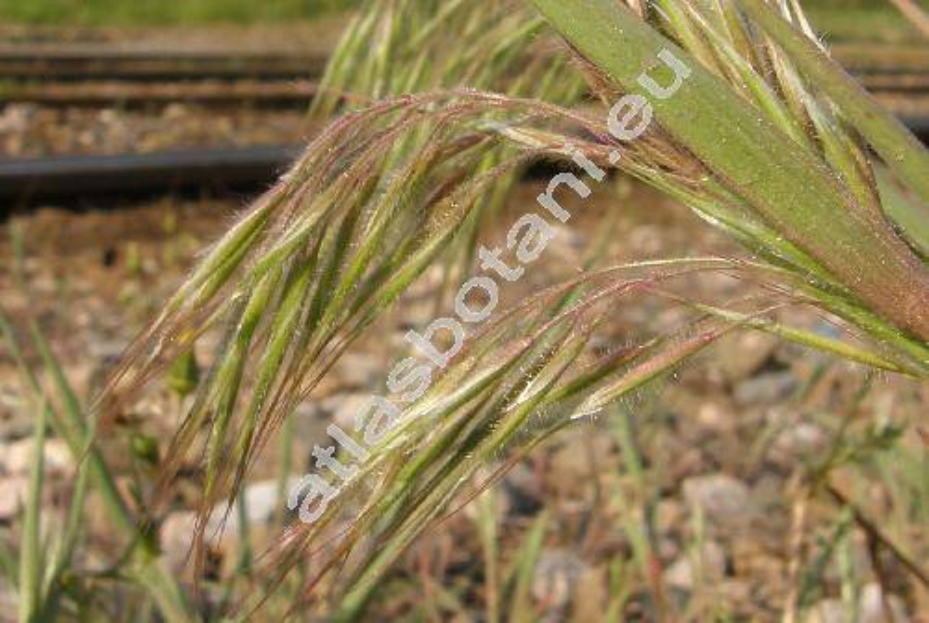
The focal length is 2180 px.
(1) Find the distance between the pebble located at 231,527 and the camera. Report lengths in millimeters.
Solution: Looks like 790 mm.
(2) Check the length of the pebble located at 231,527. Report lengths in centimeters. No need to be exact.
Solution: Estimated 5 cm.
